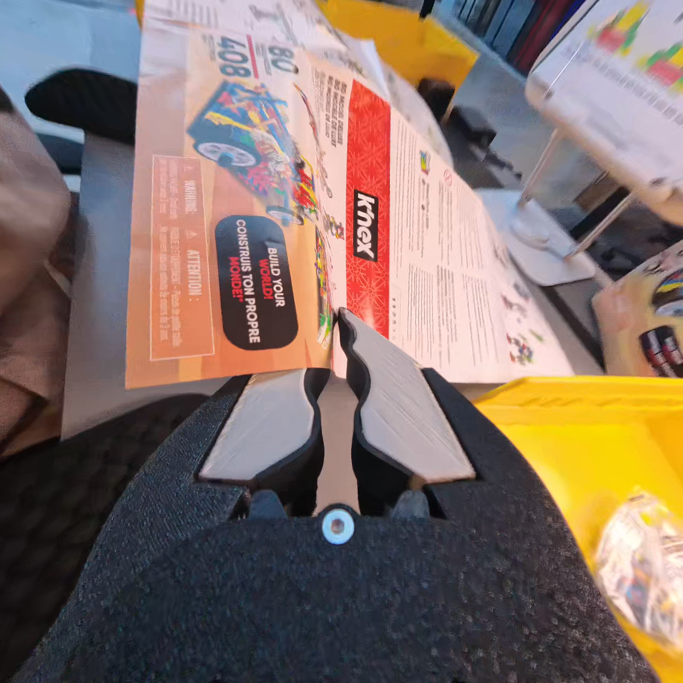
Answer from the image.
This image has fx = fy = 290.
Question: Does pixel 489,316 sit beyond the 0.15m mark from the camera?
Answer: Yes.

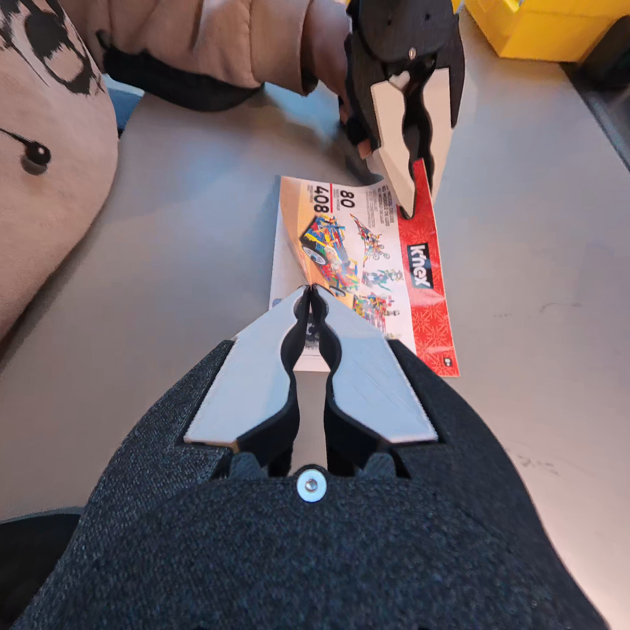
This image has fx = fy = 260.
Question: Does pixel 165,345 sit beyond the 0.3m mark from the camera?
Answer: No.

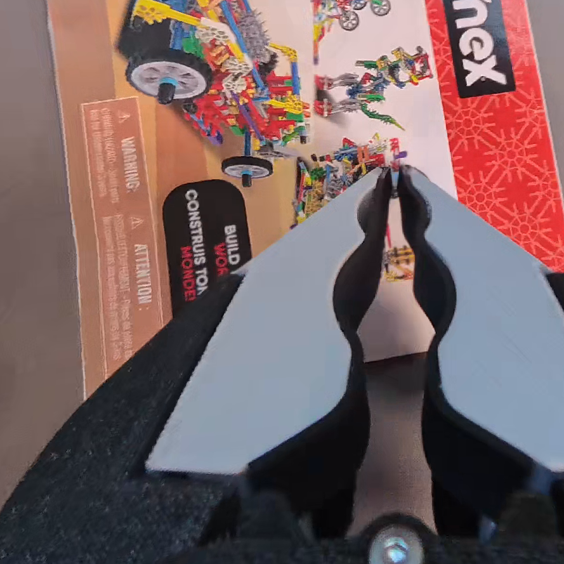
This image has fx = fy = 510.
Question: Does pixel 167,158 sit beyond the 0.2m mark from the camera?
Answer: No.

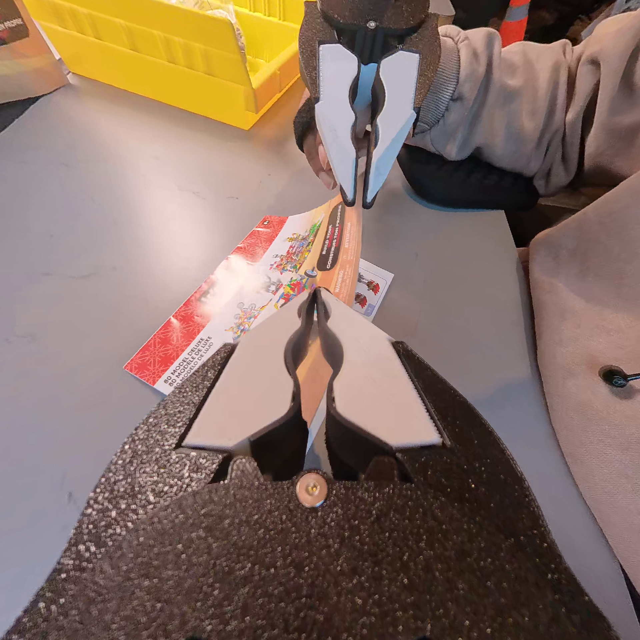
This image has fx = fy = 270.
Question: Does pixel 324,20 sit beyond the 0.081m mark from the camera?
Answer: Yes.

